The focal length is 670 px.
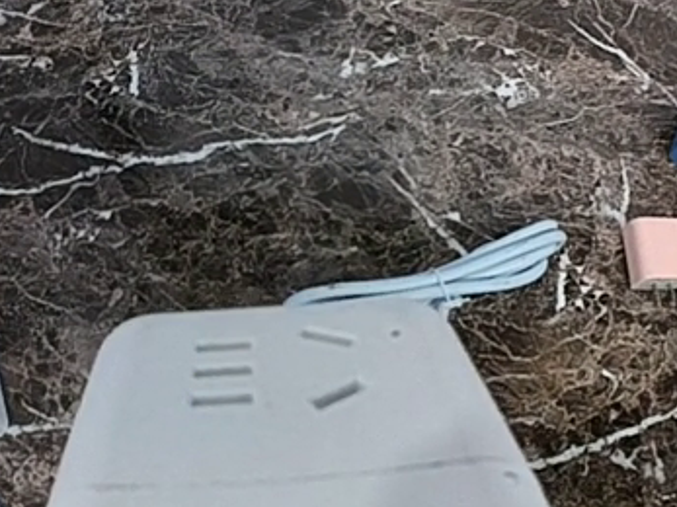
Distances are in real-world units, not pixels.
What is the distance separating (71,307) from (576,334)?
315 mm

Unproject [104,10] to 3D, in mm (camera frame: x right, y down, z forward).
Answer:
(-173, -182, 457)

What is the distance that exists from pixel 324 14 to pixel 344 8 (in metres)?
0.016

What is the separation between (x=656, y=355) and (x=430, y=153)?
0.665 feet

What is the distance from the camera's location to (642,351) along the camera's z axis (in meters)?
0.407

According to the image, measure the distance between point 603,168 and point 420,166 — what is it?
13.5cm

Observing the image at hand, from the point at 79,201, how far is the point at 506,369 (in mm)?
287

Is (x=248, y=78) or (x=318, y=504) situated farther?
(x=248, y=78)

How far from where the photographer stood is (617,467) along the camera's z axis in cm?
38.1

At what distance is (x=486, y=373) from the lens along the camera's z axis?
15.47 inches

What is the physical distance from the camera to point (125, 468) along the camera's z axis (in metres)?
0.067

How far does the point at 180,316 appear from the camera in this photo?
98 millimetres

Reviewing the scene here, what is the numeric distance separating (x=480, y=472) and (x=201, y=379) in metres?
0.037

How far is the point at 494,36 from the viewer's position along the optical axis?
1.568ft

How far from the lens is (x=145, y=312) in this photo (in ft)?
1.270

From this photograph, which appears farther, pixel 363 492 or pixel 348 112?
pixel 348 112

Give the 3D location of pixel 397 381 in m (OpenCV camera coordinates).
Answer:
(0.007, 0.016, 0.083)

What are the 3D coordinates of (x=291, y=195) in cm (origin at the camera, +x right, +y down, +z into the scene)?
(-2.9, -3.6, 42.0)

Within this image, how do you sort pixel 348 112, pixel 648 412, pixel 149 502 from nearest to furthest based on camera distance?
pixel 149 502 → pixel 648 412 → pixel 348 112

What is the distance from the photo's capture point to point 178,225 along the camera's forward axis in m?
0.407

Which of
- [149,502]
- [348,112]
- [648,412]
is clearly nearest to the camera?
[149,502]

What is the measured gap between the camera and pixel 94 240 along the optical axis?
1.307ft

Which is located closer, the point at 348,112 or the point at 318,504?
the point at 318,504
